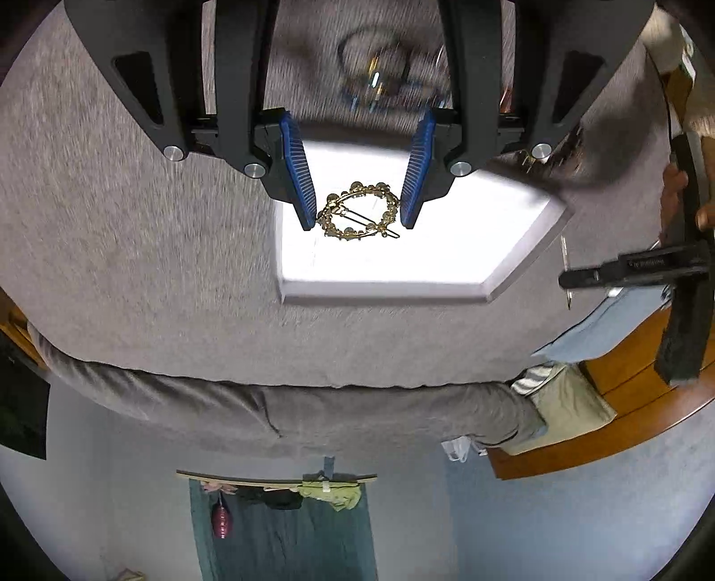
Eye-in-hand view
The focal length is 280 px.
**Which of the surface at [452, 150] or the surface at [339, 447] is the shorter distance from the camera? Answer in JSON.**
{"answer": "surface at [452, 150]"}

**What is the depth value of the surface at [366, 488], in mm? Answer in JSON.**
{"answer_mm": 1803}

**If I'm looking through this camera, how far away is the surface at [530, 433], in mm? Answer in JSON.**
{"answer_mm": 916}

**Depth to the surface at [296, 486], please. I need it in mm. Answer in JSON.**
{"answer_mm": 1687}

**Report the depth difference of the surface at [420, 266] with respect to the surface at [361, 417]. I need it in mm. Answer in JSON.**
{"answer_mm": -390}

